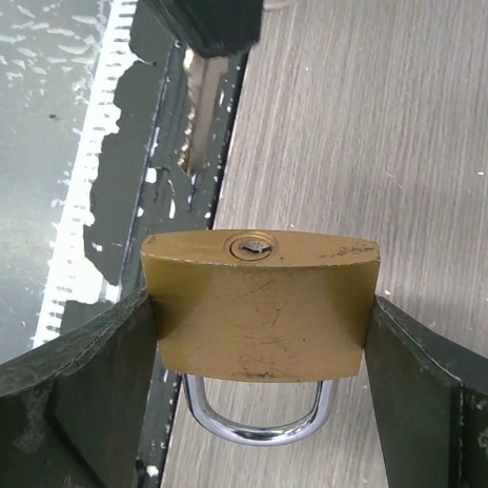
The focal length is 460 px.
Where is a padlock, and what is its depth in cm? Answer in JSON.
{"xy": [260, 293], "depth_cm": 12.6}
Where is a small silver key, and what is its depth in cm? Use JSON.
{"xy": [214, 68], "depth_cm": 34.8}
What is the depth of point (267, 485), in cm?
29.4
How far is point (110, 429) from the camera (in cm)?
10.5
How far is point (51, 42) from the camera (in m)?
0.394
